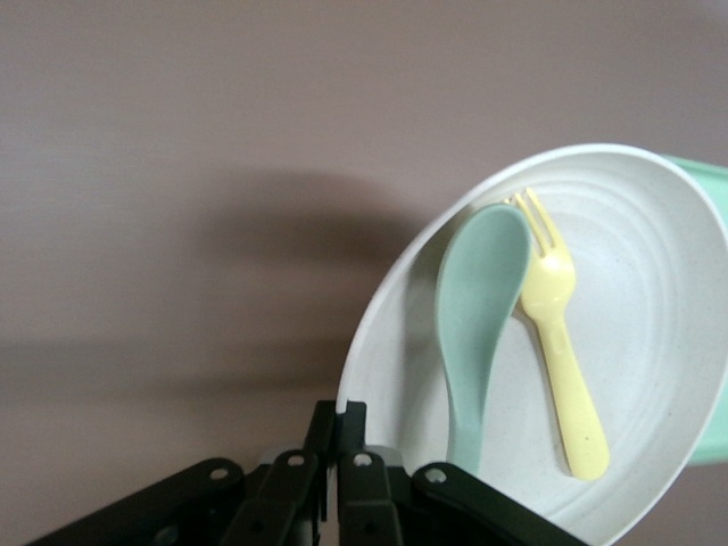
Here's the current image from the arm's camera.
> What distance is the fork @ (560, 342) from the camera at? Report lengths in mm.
177 millimetres
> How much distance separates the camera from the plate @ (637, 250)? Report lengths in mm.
182 millimetres
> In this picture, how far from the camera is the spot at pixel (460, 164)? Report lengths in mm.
299 millimetres
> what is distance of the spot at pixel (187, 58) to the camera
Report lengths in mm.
235 millimetres
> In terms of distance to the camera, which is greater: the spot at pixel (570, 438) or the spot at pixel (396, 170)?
the spot at pixel (396, 170)
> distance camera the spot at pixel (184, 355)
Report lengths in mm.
258 millimetres
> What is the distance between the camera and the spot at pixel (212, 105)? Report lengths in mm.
243 millimetres
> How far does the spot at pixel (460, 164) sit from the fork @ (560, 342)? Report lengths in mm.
160 millimetres
